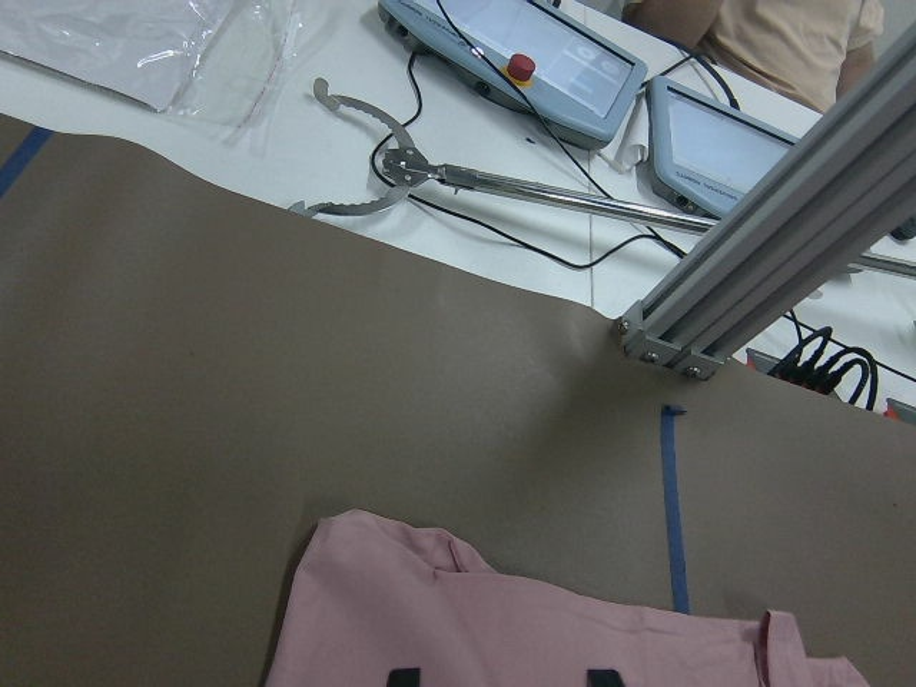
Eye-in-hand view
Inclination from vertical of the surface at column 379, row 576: 88°
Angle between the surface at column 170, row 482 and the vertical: 90°
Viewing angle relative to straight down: 40°
